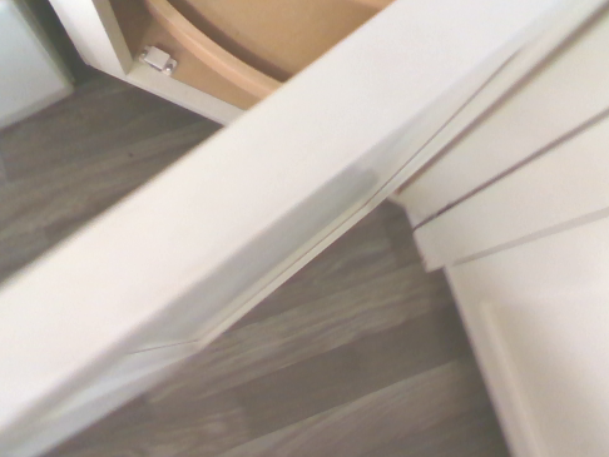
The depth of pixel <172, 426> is 35 inches.
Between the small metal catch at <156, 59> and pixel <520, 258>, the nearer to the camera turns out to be pixel <520, 258>.
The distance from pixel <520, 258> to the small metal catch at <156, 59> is 17 inches.
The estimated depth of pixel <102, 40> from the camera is 30 inches.
